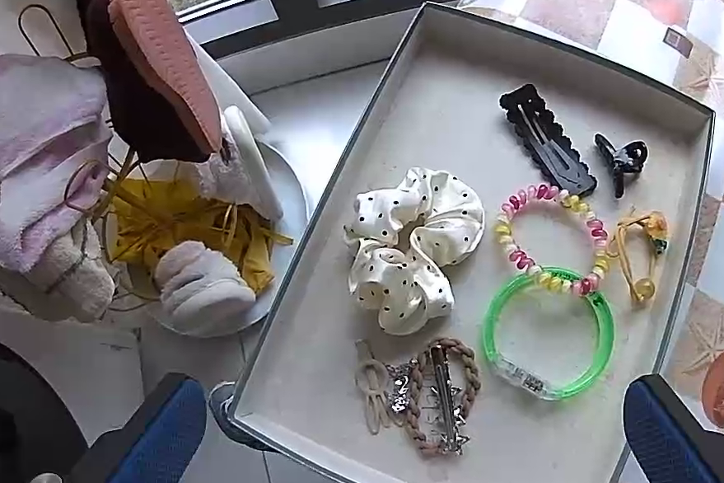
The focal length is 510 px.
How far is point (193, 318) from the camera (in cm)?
63.8
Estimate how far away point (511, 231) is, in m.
0.307
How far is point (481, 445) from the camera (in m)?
0.276
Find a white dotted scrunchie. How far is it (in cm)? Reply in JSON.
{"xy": [406, 288], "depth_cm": 25.8}
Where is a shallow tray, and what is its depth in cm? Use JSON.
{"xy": [539, 466], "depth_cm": 27.0}
